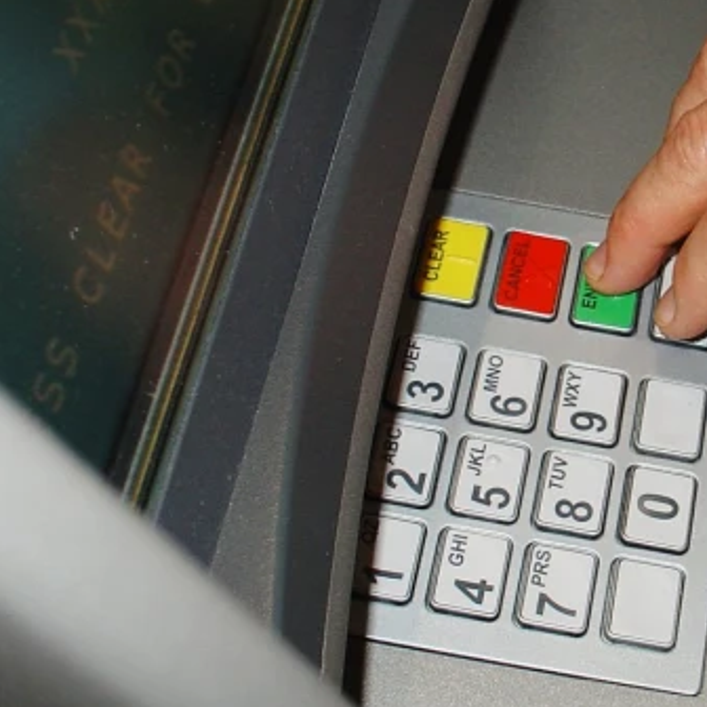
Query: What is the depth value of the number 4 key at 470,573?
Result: 16.6 inches
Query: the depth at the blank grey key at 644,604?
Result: 16.5 inches
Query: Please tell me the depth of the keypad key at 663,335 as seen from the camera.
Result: 17.6 inches
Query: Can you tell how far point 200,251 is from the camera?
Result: 14.7 inches
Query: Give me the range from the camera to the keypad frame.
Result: 17.1 inches
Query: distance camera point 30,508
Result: 10.3 inches
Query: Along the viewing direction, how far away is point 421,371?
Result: 17.4 inches
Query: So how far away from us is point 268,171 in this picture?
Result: 15.2 inches
